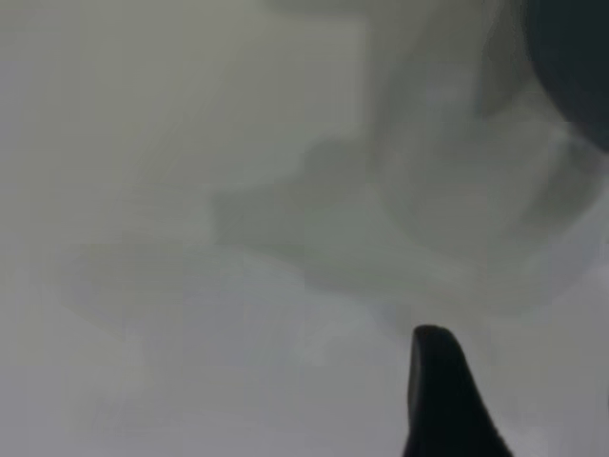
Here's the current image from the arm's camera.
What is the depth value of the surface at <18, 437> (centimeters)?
29.1 cm.
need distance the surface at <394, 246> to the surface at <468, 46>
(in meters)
0.077 m.
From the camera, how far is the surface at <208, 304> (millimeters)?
248 mm.
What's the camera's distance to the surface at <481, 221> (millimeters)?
219 mm.
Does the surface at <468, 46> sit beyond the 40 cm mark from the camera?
No.
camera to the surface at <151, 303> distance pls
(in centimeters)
25.1 cm.
